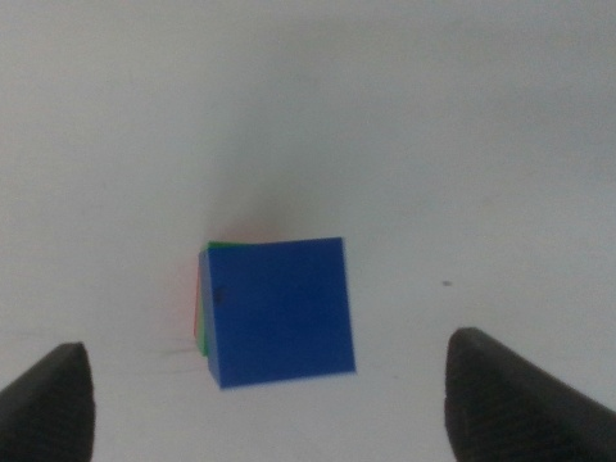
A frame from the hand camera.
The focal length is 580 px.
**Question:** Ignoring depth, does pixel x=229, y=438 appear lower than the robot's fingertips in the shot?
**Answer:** yes

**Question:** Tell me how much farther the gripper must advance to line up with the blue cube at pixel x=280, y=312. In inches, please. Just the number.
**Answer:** 3.7

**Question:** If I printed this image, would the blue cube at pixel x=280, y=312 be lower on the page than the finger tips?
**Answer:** no

